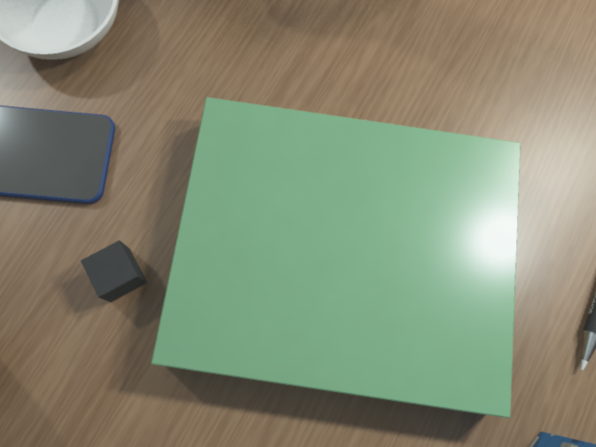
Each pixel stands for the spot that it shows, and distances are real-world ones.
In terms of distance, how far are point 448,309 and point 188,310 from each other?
18.2 centimetres

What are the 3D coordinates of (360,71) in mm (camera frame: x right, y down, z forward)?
(55, -133, 478)

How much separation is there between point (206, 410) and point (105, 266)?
0.129m

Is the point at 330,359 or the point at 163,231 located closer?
the point at 330,359

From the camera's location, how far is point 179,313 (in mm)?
376

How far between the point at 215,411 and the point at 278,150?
20.0cm

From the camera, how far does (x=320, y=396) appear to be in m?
0.406

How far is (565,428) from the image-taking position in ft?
1.336

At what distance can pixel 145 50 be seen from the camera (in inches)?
18.69

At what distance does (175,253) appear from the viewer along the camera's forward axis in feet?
1.269

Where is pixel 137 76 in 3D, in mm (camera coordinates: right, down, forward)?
(-138, -127, 468)

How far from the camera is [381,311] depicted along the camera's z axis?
382 millimetres

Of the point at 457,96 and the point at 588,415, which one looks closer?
the point at 588,415

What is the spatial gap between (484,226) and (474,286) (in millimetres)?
45

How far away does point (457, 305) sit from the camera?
385mm

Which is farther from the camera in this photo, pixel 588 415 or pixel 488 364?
pixel 588 415

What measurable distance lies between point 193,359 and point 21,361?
5.53 inches

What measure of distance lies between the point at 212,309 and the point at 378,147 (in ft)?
0.565

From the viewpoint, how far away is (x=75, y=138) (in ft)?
1.451

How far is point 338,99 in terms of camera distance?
0.470 meters

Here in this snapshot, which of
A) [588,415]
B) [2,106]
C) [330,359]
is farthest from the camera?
[2,106]

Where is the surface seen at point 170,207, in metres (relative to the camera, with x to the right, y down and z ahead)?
(-0.103, -0.013, 0.439)

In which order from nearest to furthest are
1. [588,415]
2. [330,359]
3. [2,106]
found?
[330,359] < [588,415] < [2,106]
